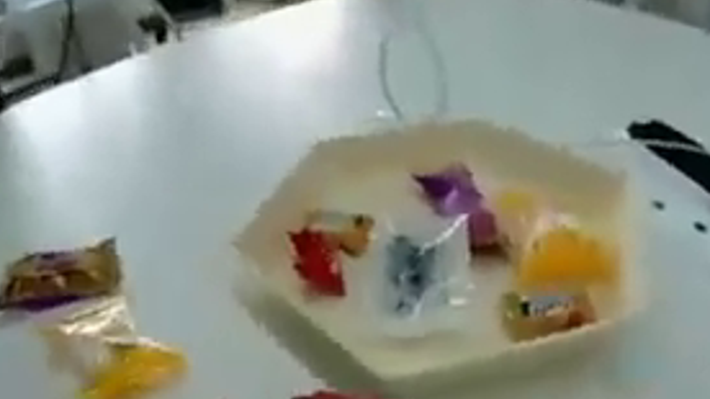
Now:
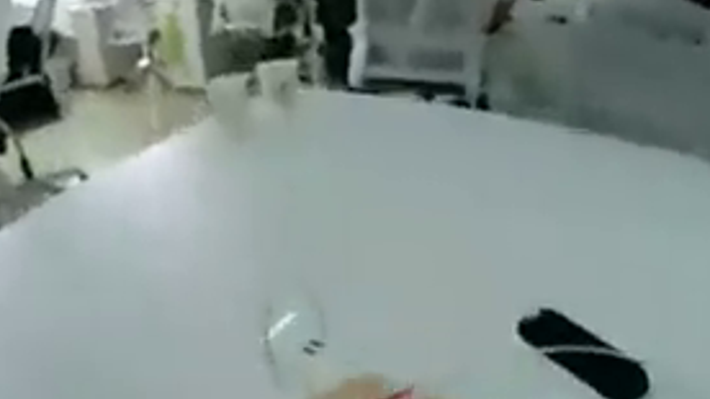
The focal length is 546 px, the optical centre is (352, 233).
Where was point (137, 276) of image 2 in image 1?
[278, 71]
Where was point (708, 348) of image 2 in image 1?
out of view
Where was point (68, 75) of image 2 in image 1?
out of view
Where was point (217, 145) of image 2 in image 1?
[365, 6]
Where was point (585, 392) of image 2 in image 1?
[687, 184]
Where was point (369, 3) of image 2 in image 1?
out of view
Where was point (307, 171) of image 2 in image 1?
[452, 22]
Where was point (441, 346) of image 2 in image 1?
[552, 133]
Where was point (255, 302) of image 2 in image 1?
[384, 89]
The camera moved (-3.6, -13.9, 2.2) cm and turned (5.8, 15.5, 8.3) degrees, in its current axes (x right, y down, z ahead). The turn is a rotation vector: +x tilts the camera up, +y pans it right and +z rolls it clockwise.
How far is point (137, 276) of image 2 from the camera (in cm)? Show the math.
Match in image 1: (278, 71)
Lens distortion: too large to triangulate
Depth by eye ≈ 52.1 cm
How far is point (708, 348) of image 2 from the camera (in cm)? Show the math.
Match in image 1: out of view, so can't triangulate
Depth by eye ≈ 38.8 cm
